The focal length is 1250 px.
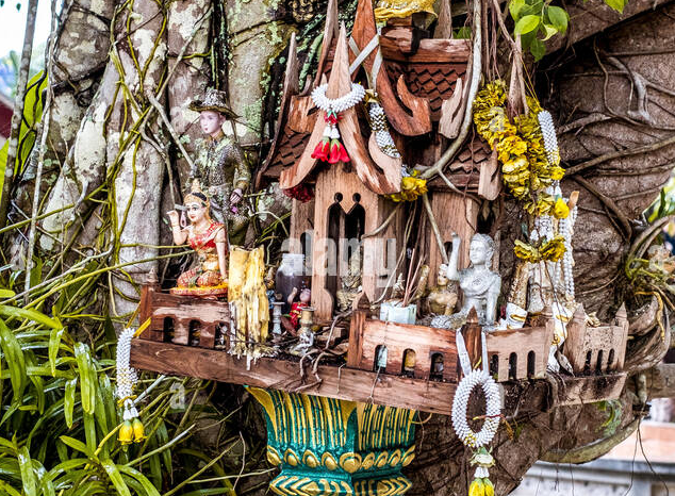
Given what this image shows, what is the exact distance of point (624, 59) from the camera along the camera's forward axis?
12.4ft

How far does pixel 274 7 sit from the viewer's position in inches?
140

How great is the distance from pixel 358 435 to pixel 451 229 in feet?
1.75

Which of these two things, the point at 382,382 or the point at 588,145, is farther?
the point at 588,145

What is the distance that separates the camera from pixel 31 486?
9.31 ft

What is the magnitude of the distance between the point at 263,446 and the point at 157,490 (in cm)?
54

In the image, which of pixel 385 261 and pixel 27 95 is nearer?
pixel 385 261

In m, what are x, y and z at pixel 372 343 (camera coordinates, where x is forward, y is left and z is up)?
(2.66, -0.07, -0.20)

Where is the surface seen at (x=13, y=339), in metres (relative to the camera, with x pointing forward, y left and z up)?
(3.06, 0.80, -0.22)

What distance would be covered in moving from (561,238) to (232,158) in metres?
1.03

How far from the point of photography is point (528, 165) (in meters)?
2.83

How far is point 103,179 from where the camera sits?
11.9 ft

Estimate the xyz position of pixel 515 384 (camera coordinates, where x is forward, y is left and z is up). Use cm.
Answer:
(271, -39, -30)

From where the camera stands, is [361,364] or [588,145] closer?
[361,364]

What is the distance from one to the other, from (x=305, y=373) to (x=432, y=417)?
764 mm

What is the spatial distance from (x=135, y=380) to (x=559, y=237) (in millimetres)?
1092

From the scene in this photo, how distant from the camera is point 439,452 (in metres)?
3.62

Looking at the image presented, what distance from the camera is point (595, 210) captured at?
12.4 ft

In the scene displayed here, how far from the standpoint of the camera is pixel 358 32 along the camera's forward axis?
2.88m

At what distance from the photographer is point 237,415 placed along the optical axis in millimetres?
3470

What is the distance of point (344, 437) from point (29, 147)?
159 cm
